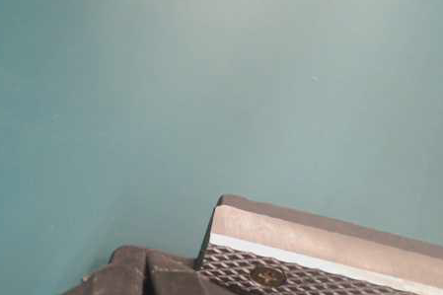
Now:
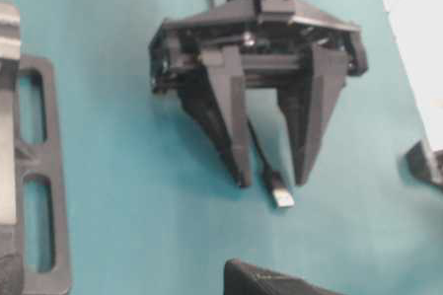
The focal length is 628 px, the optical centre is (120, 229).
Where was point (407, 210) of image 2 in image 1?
out of view
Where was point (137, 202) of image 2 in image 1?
out of view
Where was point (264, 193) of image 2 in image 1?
out of view
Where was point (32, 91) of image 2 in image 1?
out of view
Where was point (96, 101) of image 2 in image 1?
out of view
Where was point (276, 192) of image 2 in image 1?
out of view
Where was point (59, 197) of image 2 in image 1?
out of view
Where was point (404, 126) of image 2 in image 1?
out of view
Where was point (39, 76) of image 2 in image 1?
out of view
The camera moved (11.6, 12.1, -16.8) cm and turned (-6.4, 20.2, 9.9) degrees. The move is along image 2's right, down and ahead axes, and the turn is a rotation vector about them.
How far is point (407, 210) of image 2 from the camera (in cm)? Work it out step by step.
Match in image 1: out of view, so can't triangulate
Depth by eye ≈ 48.5 cm
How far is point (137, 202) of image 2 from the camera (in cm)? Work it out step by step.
Match in image 1: out of view, so can't triangulate
Depth by eye ≈ 40.6 cm
